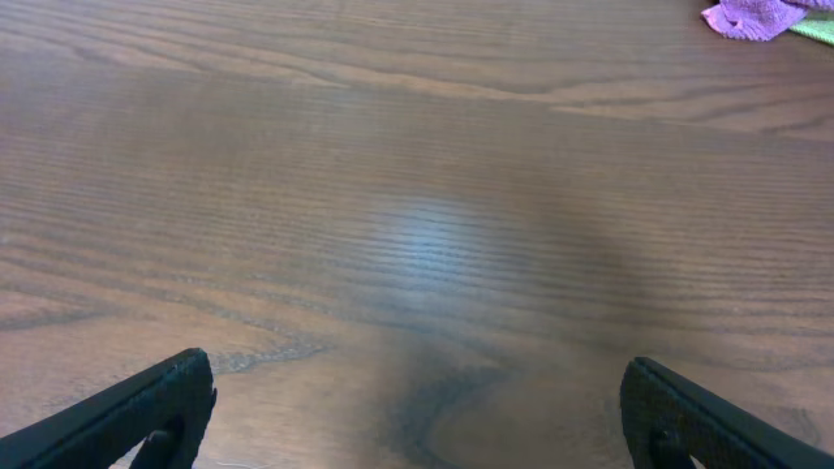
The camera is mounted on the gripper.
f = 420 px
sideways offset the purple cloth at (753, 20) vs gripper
264mm right.
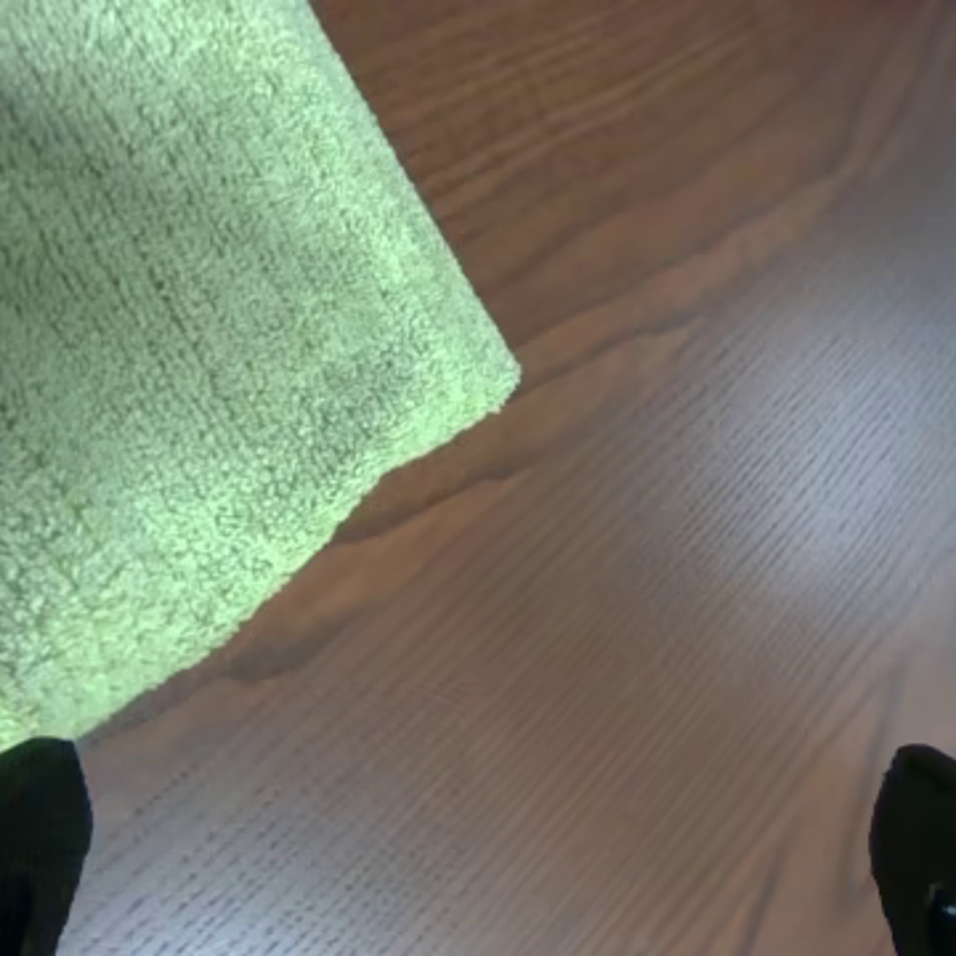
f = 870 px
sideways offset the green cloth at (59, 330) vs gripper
76mm left.
